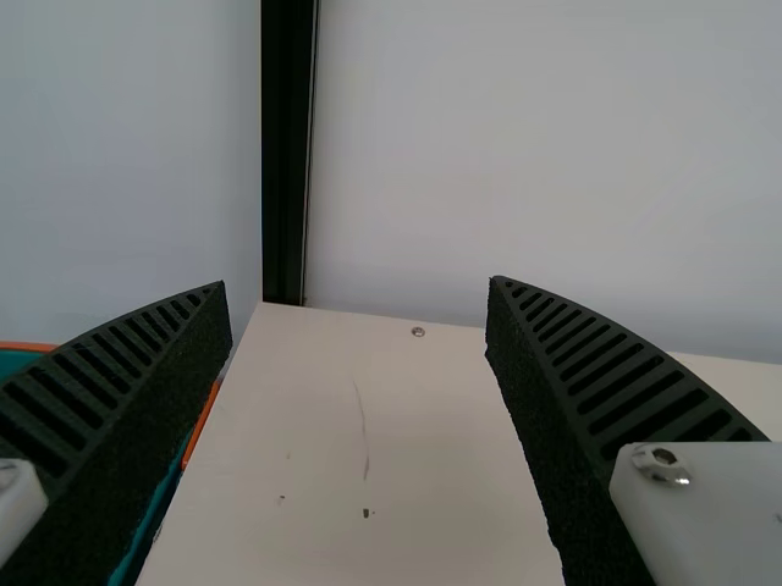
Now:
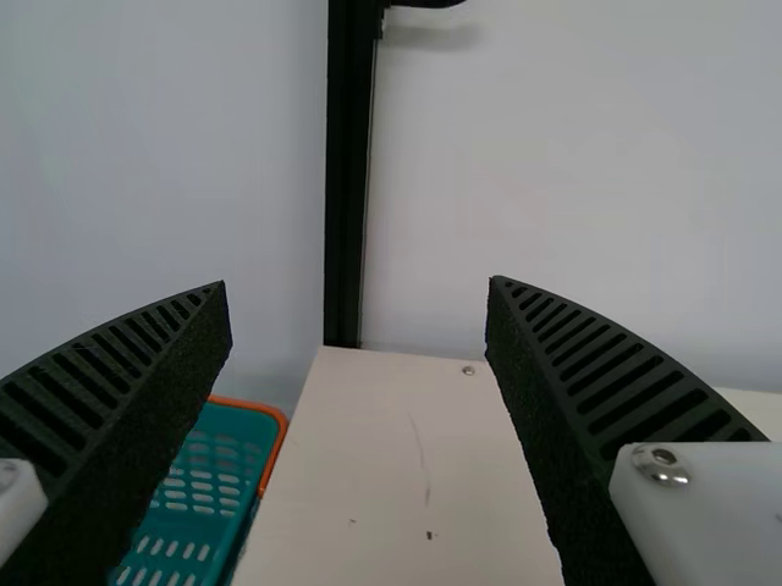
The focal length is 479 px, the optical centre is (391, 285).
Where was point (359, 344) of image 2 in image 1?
[302, 302]
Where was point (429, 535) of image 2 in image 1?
[366, 512]
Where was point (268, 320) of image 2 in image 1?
[203, 272]
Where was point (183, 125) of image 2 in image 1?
[93, 38]
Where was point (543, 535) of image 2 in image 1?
[486, 510]
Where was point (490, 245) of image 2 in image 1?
[448, 198]
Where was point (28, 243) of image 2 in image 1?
out of view
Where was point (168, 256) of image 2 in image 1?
[84, 197]
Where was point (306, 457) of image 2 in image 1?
[235, 426]
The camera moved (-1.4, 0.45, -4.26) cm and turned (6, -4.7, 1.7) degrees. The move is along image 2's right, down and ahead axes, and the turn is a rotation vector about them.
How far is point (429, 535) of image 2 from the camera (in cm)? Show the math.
Same point in image 1: (366, 512)
Lens distortion: small
Corrected for the turn = (366, 512) rotated by (-6, 4.7, -1.7) degrees = (413, 577)
Shift in y = 577 − 535 = 42 px
Pixels from centre = 577 − 285 = 292 px
Depth = (focal length × move down − pixels from centre × move ahead) / shift = (479 × 0.45 − 292 × (-4.26)) / 42 = (215.55 − (-1243.92)) / 42 = 1459.47 / 42 = 34.7 cm
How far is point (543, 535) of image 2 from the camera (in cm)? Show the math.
Same point in image 1: (486, 510)
Lens distortion: small
Corrected for the turn = (486, 510) rotated by (-6, 4.7, -1.7) degrees = (543, 577)
Shift in y = 577 − 535 = 42 px
Pixels from centre = 577 − 285 = 292 px
Depth = (focal length × move down − pixels from centre × move ahead) / shift = (479 × 0.45 − 292 × (-4.26)) / 42 = (215.55 − (-1243.92)) / 42 = 1459.47 / 42 = 34.7 cm
